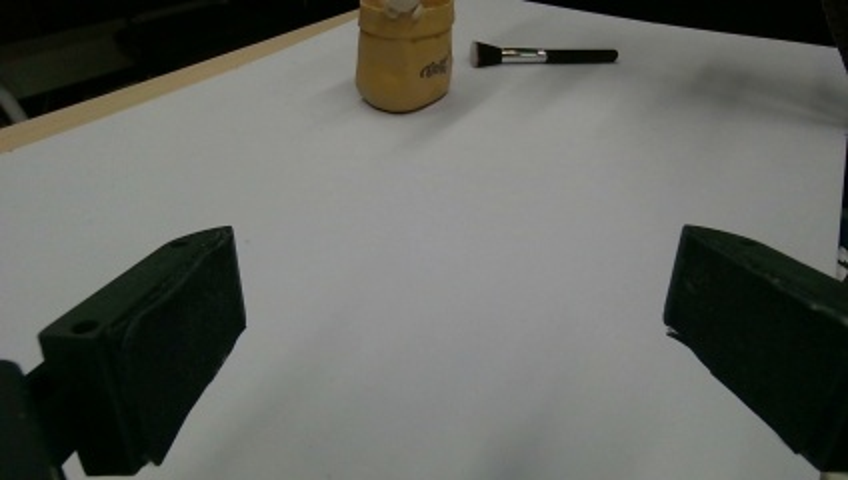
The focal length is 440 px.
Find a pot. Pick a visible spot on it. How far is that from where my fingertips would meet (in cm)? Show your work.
Where the fingertips would meet: pixel (462, 248), depth ≈ 11.2 cm
Pot: pixel (405, 61), depth ≈ 33.4 cm
Ahead = object depth - fingertip depth = 33.4 - 11.2 = 22.2 cm
Right of the fingertips ≈ -2.5 cm
Down from the fingertips ≈ -14.0 cm
Straight-line distance = √(ahead² + right² + down²) = √(22.2² + (-2.5)² + (-14.0)²) = 26.4 cm
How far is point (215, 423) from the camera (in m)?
0.17
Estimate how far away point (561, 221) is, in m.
0.26
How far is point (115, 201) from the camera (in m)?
0.28
